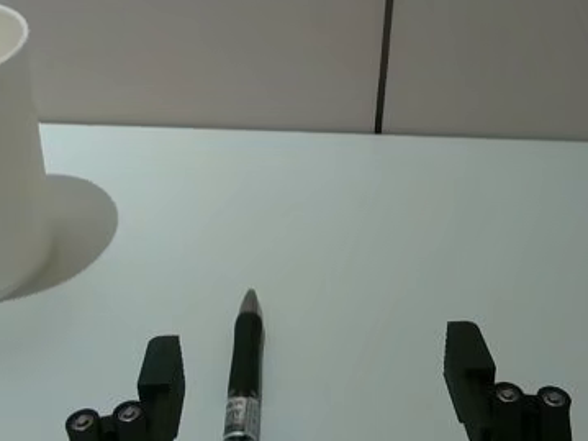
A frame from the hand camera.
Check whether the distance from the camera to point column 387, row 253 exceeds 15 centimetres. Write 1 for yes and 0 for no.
1
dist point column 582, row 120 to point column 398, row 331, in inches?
7.4 inches
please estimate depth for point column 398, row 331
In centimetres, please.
29.1 centimetres
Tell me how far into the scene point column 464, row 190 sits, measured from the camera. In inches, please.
13.9 inches
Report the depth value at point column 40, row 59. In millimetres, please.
369 millimetres
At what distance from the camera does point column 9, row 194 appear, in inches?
10.5 inches
